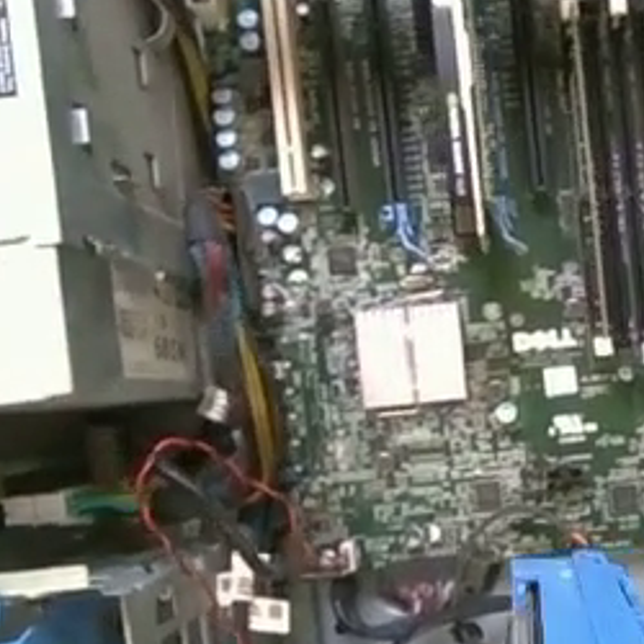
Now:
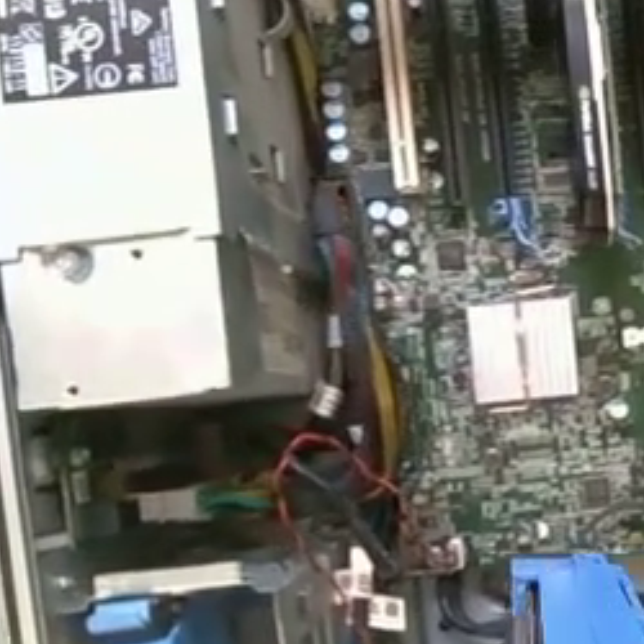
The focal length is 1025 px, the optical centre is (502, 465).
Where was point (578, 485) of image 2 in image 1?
[469, 489]
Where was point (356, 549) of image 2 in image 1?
[235, 553]
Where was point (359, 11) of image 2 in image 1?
[248, 18]
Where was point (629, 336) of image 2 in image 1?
[519, 340]
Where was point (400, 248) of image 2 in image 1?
[291, 254]
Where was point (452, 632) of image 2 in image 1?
[347, 635]
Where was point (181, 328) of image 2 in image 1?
[22, 334]
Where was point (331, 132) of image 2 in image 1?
[221, 139]
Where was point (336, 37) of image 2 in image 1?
[228, 44]
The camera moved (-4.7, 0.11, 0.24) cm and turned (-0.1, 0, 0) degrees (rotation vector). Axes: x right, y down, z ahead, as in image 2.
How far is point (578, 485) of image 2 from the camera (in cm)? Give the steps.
Same point in image 1: (469, 489)
Lens distortion: small
Without the rotation = (469, 489) rotated by (0.1, 0, 0) degrees = (469, 487)
Disparity in x = 469 - 578 = -109 px
Pixels from centre = 469 - 502 = -33 px
Depth = (focal length * move right - pixels from centre * move ahead) / disparity = (1025 * (-4.7) - (-33) * 0.24) / (-109) = (-4817.5 - (-7.92)) / (-109) = -4809.58 / (-109) = 44.1 cm
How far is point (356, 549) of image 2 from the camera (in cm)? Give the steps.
Same point in image 1: (235, 553)
Lens distortion: small
Without the rotation = (235, 553) rotated by (0.1, 0, 0) degrees = (235, 551)
Disparity in x = 235 - 356 = -121 px
Pixels from centre = 235 - 502 = -267 px
Depth = (focal length * move right - pixels from centre * move ahead) / disparity = (1025 * (-4.7) - (-267) * 0.24) / (-121) = (-4817.5 - (-64.08)) / (-121) = -4753.42 / (-121) = 39.3 cm
